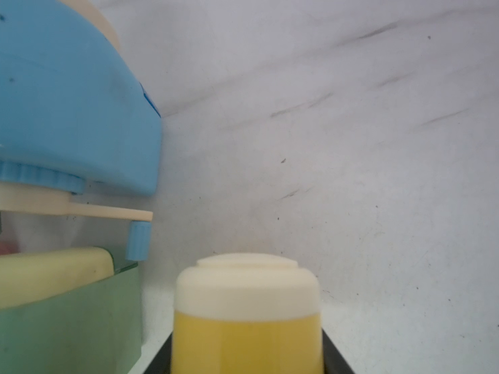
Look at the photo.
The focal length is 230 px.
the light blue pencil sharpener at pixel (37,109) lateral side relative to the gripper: Left
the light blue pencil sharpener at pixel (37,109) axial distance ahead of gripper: 1.3 centimeters
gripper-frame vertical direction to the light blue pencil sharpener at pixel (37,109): Up
